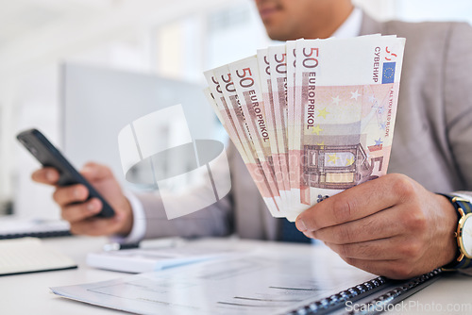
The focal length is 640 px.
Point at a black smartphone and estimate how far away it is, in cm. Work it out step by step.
Pixel: (59, 164)
Endpoints: (23, 131), (113, 215)
Apparent size = √((113 - 23)² + (215 - 131)²) = 123 px
True size ≈ 13.7 cm
Distance from the camera = focal length × true size / apparent size = 640 × 13.7 / 123 = 71.3 cm
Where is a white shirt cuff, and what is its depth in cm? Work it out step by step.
Pixel: (137, 223)
Endpoints: (129, 243), (137, 197)
Apparent size = √((137 - 129)² + (243 - 197)²) = 47 px
True size ≈ 6.3 cm
Distance from the camera = focal length × true size / apparent size = 640 × 6.3 / 47 = 85.8 cm
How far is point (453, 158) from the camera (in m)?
0.799
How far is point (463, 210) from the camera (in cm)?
55.1
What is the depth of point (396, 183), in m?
0.508
